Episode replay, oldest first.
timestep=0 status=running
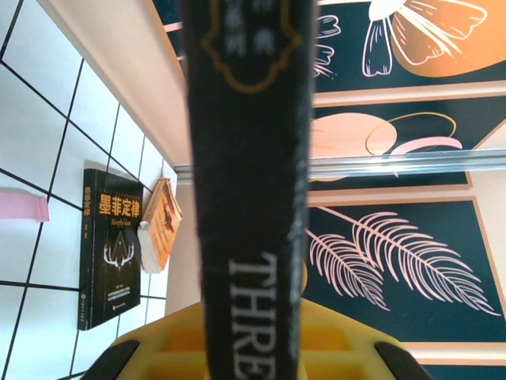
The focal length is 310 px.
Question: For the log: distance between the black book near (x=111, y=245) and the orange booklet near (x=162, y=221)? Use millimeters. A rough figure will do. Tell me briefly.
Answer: They're about 161mm apart.

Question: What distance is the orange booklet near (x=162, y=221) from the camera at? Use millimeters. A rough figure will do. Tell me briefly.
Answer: About 609mm from the camera.

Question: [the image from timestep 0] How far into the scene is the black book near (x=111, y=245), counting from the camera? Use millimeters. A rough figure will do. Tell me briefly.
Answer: 452mm, roughly.

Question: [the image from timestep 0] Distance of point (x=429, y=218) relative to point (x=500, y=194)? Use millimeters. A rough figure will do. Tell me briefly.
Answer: ~179mm

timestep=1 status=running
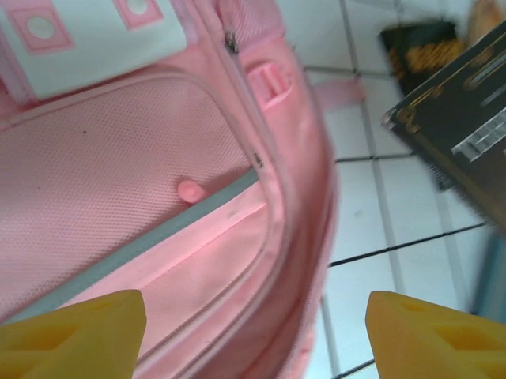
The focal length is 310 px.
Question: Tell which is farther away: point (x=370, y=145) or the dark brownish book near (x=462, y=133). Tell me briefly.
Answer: I'd go with point (x=370, y=145).

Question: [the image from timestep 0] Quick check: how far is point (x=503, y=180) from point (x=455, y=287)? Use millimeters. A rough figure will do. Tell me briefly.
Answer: ~296mm

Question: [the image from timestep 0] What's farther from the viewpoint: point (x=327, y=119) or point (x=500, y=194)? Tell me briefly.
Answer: The more distant is point (x=500, y=194).

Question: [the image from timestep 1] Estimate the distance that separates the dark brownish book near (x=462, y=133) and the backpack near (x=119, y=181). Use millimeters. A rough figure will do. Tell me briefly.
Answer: My estimate is 211mm.

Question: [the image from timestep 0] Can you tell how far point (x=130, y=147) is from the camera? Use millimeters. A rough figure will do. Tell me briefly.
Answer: 553mm from the camera.

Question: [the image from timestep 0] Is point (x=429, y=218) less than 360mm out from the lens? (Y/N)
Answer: N.

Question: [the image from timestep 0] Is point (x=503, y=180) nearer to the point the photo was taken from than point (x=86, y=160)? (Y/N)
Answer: N.

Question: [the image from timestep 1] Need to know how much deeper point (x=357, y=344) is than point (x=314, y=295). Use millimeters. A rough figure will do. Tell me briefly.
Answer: by 88mm

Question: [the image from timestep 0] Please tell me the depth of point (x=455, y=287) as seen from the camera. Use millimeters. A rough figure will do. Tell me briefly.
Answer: Roughly 682mm from the viewpoint.

